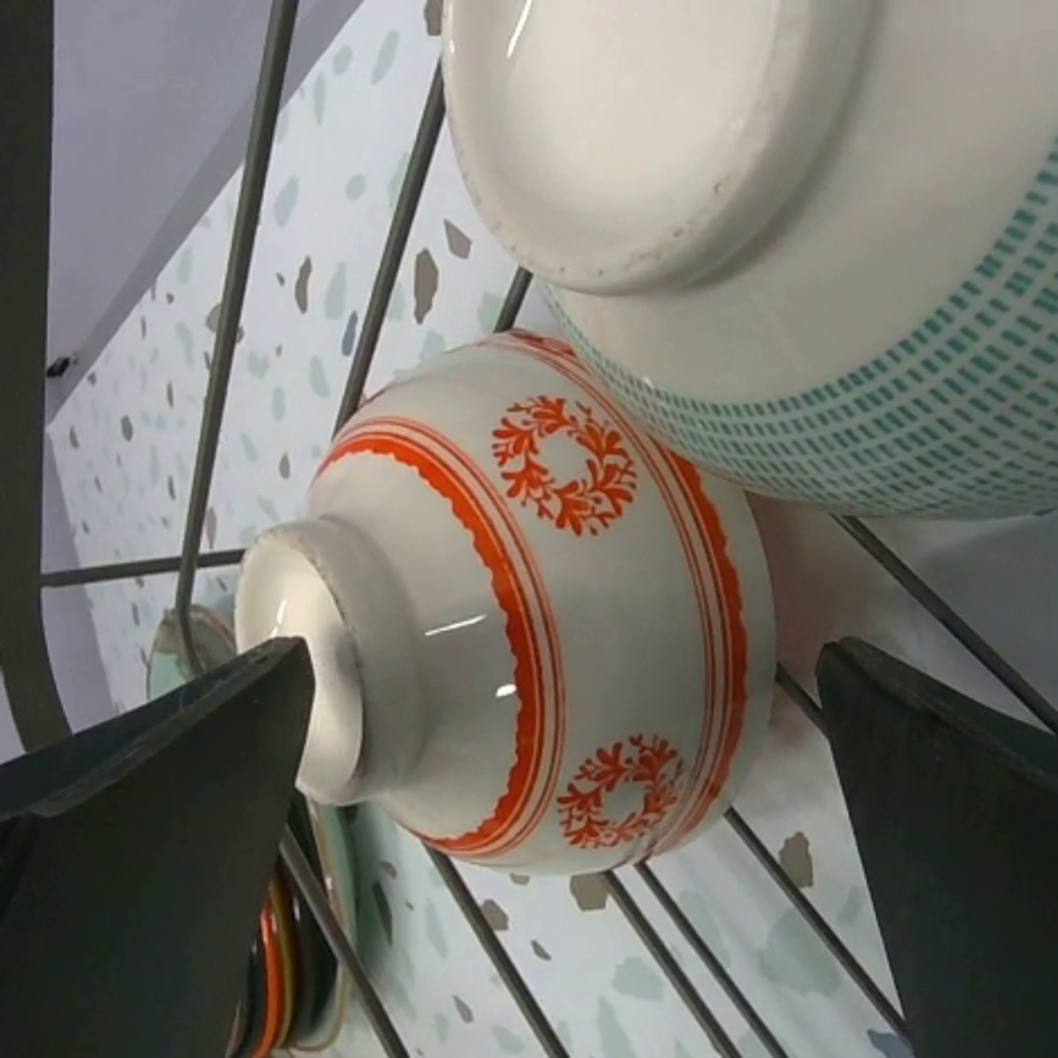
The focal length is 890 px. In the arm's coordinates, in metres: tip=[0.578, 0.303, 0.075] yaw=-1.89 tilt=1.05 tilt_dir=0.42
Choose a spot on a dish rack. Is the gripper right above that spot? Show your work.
Dish rack: at (7, 43)
Where the gripper would land: (561, 660)
Error right in the image: about -0.036 m
Error up in the image: about 0.090 m
Image right, in the arm's axes = (cos(yaw), sin(yaw)) = (cos(-1.89), sin(-1.89)) = (-0.314, -0.949)
Image up, in the arm's axes = (-sin(yaw), cos(yaw)) = (0.949, -0.314)
Move = error right * image right + error up * image up = -0.036 * (-0.314, -0.949) + 0.090 * (0.949, -0.314) = (0.097, 0.006) m
Target = tip + move = (0.578, 0.303) + (0.097, 0.006) = (0.675, 0.309) m
Length of the move = sqrt(0.097^2 + 0.006^2) = 0.097 m
Lined up (within 0.02 m)? 0.097 >= 0.02, so no
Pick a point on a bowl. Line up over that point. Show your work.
Bowl: at (928, 257)
Where the gripper would land: (561, 660)
Error right in the image: about 0.069 m
Error up in the image: about 0.055 m
Image right, in the arm's axes = (cos(yaw), sin(yaw)) = (cos(-1.89), sin(-1.89)) = (-0.314, -0.949)
Image up, in the arm's axes = (-sin(yaw), cos(yaw)) = (0.949, -0.314)
Move = error right * image right + error up * image up = 0.069 * (-0.314, -0.949) + 0.055 * (0.949, -0.314) = (0.031, -0.083) m
Target = tip + move = (0.578, 0.303) + (0.031, -0.083) = (0.609, 0.220) m
Length of the move = sqrt(0.031^2 + (-0.083)^2) = 0.089 m
Lined up before moving (within 0.02 m)? 0.089 >= 0.02, so no
